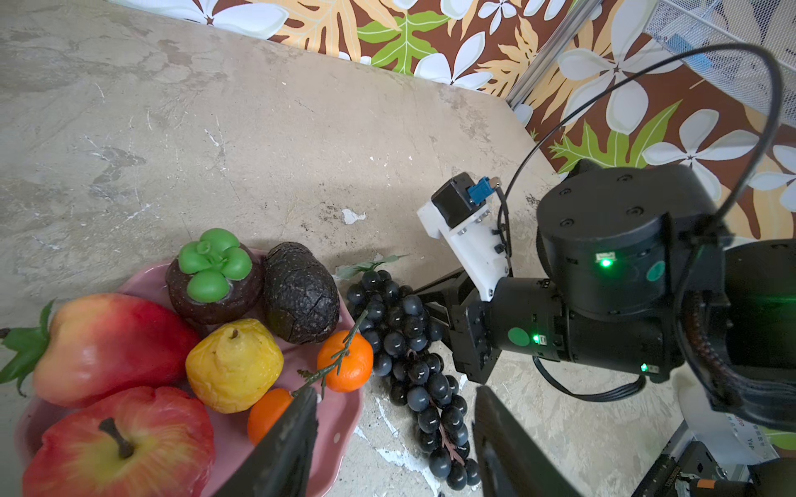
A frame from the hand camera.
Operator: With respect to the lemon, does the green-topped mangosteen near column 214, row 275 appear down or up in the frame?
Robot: Up
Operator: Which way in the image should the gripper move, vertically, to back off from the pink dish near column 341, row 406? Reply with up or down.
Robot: Up
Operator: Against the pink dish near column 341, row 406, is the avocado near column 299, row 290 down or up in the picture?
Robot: Up
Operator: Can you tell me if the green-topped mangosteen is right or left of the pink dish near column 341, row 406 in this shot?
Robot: Left
